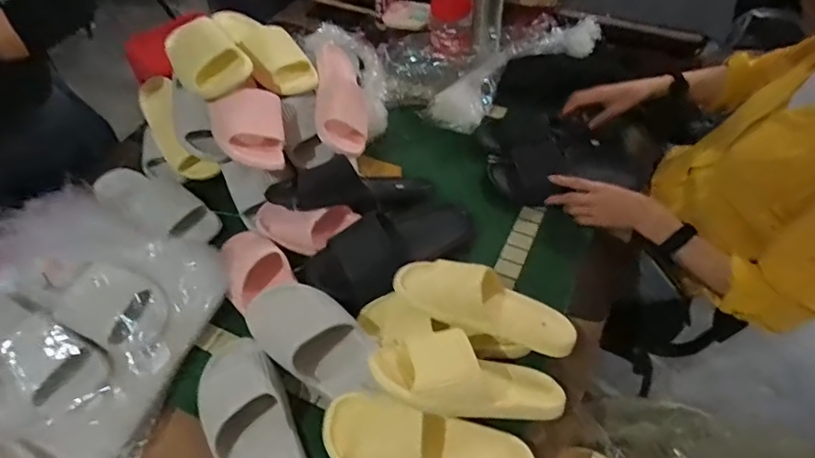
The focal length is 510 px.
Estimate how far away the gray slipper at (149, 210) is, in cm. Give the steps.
Edges: (105, 172), (210, 240)
Actual size across the view ≈ 22.2 cm
Apparent size = √((210 - 105)² + (240 - 172)²) = 125 px
Depth = focal length · actual size / apparent size = 510 · 22.2 / 125 = 90.6 cm
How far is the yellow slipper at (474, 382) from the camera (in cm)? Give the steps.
Edges: (371, 372), (555, 381)
Actual size across the view ≈ 23.6 cm
Apparent size = √((555 - 371)² + (381 - 372)²) = 184 px
Depth = focal length · actual size / apparent size = 510 · 23.6 / 184 = 65.4 cm
